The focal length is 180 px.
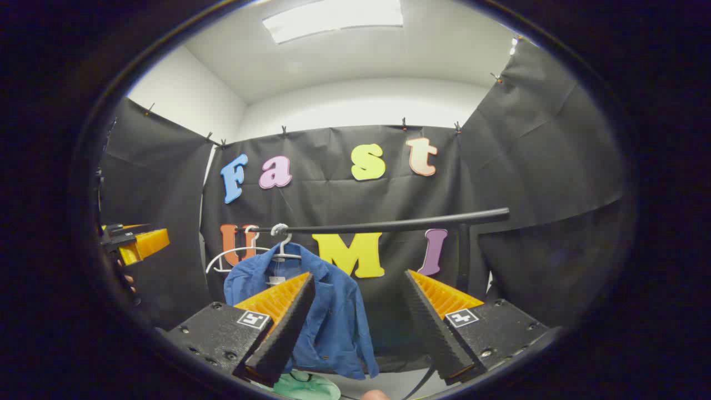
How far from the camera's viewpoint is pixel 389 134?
1044 mm

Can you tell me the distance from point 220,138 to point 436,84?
2731 millimetres

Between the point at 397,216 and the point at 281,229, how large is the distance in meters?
0.61

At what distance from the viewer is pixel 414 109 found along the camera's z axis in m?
1.52

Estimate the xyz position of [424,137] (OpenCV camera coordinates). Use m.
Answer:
(0.438, -0.497, 1.036)

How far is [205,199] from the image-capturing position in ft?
2.99

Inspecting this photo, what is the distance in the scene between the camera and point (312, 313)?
1.222 feet

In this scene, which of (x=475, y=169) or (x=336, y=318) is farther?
(x=475, y=169)

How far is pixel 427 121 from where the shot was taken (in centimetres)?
112.2

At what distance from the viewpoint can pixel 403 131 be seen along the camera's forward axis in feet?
3.47

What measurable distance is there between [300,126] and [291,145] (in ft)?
2.22

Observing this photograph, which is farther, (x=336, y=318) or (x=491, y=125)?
(x=491, y=125)

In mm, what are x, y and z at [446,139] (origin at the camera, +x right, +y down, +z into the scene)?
(609, -502, 1037)

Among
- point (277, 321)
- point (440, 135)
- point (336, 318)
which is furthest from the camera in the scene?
point (440, 135)

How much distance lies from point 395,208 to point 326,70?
200.0 cm

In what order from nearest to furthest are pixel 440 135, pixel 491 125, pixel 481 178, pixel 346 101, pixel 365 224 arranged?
pixel 365 224, pixel 491 125, pixel 481 178, pixel 440 135, pixel 346 101

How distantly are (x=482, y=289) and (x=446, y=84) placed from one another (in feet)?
8.67

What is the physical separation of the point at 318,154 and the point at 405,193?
22.20 inches

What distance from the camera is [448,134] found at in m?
1.05

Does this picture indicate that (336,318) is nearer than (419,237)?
Yes

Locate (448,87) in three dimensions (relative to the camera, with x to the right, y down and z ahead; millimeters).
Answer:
(1219, -1769, 1640)

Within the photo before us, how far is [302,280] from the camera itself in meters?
0.14

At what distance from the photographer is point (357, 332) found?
15.97 inches
